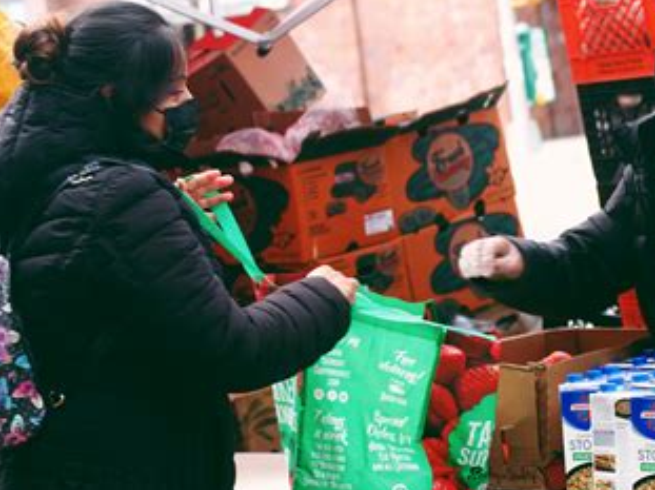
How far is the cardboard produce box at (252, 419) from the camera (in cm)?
450.4
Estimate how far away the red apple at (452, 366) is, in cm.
324.2
